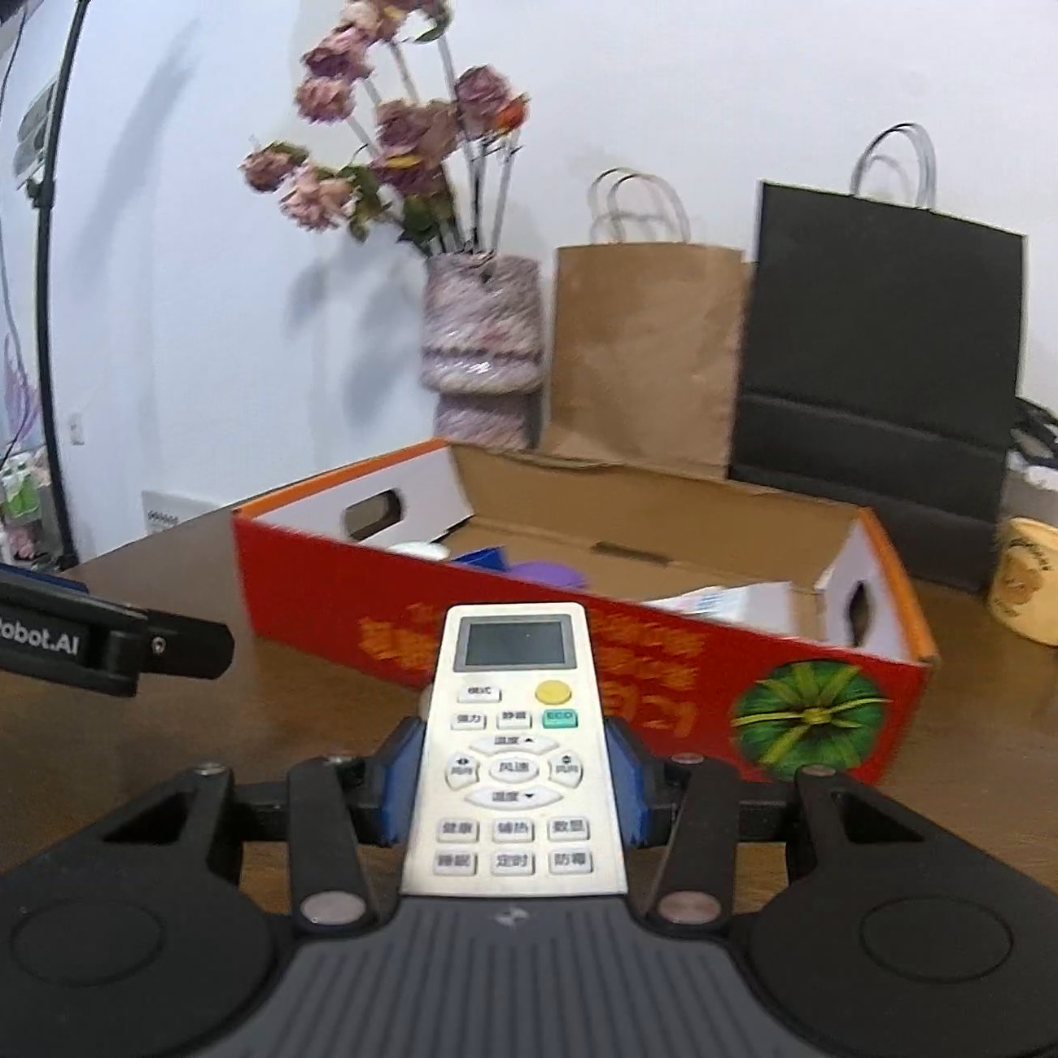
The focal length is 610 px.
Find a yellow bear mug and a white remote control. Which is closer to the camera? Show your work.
Yellow bear mug: pixel (1030, 585), depth ≈ 33.9 cm
White remote control: pixel (514, 810), depth ≈ 9.2 cm
Depths: 9.2 < 33.9
Closer to the camera: white remote control
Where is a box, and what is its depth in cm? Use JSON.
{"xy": [831, 692], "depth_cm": 19.4}
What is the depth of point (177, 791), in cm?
7.6
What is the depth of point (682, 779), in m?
0.094
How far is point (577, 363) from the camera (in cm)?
59.6
